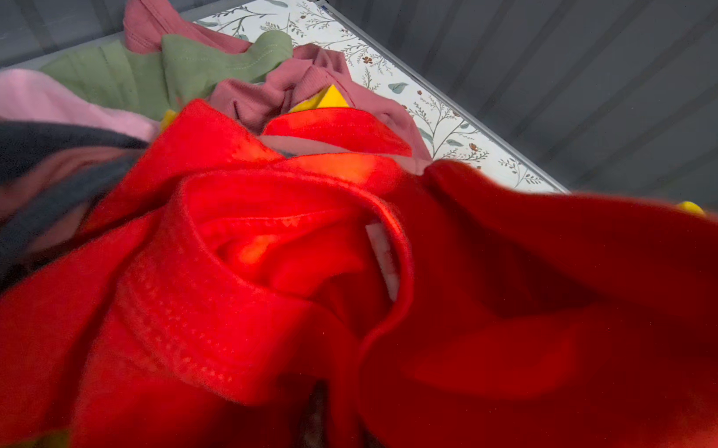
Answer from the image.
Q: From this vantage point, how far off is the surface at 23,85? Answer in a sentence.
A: The surface at 23,85 sits about 6.7 in away.
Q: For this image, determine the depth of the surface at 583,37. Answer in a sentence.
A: It's 14.1 in away.
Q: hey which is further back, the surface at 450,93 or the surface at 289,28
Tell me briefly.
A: Farther: the surface at 450,93
